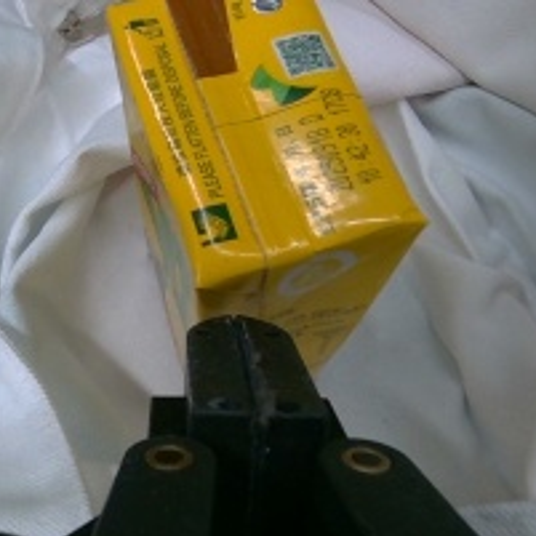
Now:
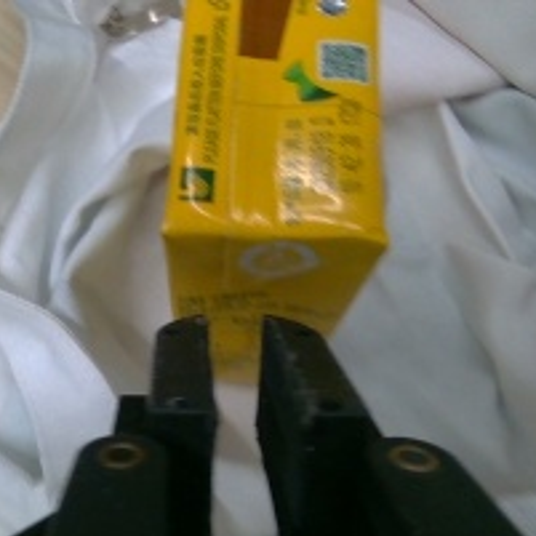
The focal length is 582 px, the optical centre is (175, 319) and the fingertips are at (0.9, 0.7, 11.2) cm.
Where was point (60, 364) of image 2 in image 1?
out of view
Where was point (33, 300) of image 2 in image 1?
out of view
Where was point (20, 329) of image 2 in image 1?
out of view
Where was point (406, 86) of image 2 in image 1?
[367, 85]
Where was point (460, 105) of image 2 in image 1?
[420, 103]
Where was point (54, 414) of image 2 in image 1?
out of view
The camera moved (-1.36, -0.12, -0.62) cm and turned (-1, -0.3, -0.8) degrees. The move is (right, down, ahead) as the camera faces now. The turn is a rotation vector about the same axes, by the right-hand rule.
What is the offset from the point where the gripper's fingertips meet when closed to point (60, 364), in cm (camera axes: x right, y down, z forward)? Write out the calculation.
Same point in image 1: out of view, so can't triangulate
Depth by eye ≈ 15.6 cm
Right of the camera = (x − centre x) × depth / focal length = (60 − 175) × 15.6 / 582 = -3.1 cm
Down from the camera = (y − centre y) × depth / focal length = (364 − 319) × 15.6 / 582 = 1.2 cm
Offset = (right, down, depth) − fingertips = (-3.1, 1.2, 15.6) − (0.9, 0.7, 11.2) = (-4.0, 0.5, 4.4) cm
Would the fingertips close on that exact spot? no
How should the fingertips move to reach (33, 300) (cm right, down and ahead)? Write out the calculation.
Same point in image 1: out of view, so can't triangulate
Depth by eye ≈ 18.5 cm
Right of the camera = (x − centre x) × depth / focal length = (33 − 175) × 18.5 / 582 = -4.5 cm
Down from the camera = (y − centre y) × depth / focal length = (300 − 319) × 18.5 / 582 = -0.6 cm
Offset = (right, down, depth) − fingertips = (-4.5, -0.6, 18.5) − (0.9, 0.7, 11.2) = (-5.4, -1.3, 7.3) cm
Would the fingertips close on that exact spot? no
